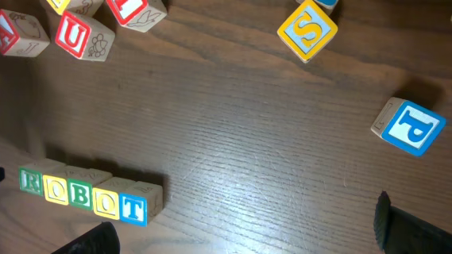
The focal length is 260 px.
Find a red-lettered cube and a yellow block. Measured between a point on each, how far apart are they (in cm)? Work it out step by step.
Red-lettered cube: at (84, 38), depth ≈ 21.1 cm
Yellow block: at (308, 30), depth ≈ 17.0 cm
Difference across the image ≈ 17.4 cm
Depth difference = 21.1 - 17.0 = 4.1 cm
Distance = √(difference across the image² + depth difference²) = √(17.4² + 4.1²) = 17.9 cm
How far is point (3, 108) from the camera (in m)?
0.290
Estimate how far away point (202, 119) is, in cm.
23.6
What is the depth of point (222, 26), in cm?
21.2
